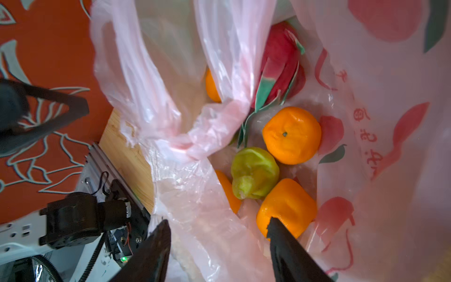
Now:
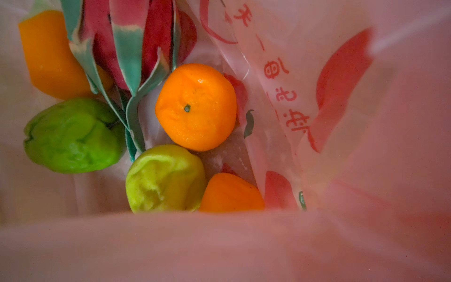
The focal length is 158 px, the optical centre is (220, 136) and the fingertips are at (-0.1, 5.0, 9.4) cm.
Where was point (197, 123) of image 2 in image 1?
[288, 145]
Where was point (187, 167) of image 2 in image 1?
[270, 167]
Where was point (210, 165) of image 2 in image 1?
[286, 172]
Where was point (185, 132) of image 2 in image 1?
[278, 147]
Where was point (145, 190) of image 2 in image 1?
[244, 165]
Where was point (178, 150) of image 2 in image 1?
[269, 155]
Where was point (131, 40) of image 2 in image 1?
[267, 84]
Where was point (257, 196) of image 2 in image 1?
[313, 205]
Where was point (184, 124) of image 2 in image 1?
[280, 143]
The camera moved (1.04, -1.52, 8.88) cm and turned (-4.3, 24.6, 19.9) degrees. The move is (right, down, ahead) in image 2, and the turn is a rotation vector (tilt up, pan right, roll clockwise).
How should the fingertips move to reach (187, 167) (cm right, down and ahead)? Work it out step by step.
Same point in image 1: (270, 167)
Lens distortion: small
Corrected for the turn = (270, 167) rotated by (4.3, -24.6, -19.9) degrees = (207, 147)
Shift in x = 207 - 187 = 20 px
Pixels from centre = 207 - 220 = -13 px
Depth = (focal length · move right - pixels from centre · move ahead) / shift = (158 · 1.04 - (-13) · 8.88) / 20 = (164.32 - (-115.44)) / 20 = 279.76 / 20 = 14.0 cm
Right of the camera ≈ -2.9 cm
Down from the camera ≈ 2.5 cm
Offset = (right, down, depth) - fingertips = (-2.9, 2.5, 14.0) - (-0.1, 5.0, 9.4) = (-2.8, -2.5, 4.6) cm
Would the fingertips close on that exact spot? no
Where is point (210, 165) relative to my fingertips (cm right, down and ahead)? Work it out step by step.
Same point in image 1: (286, 172)
Lens distortion: small
Corrected for the turn = (286, 172) rotated by (4.3, -24.6, -19.9) degrees = (221, 146)
Shift in y = 146 - 165 = -19 px
Pixels from centre = 146 - 136 = 10 px
Depth = (focal length · move down - pixels from centre · move ahead) / shift = (158 · (-1.52) - 10 · 8.88) / (-19) = (-240.16 - 88.8) / (-19) = -328.96 / (-19) = 17.3 cm
Right of the camera ≈ -1.0 cm
Down from the camera ≈ 2.9 cm
Offset = (right, down, depth) - fingertips = (-1.0, 2.9, 17.3) - (-0.1, 5.0, 9.4) = (-0.9, -2.1, 7.9) cm
Would the fingertips close on that exact spot? no
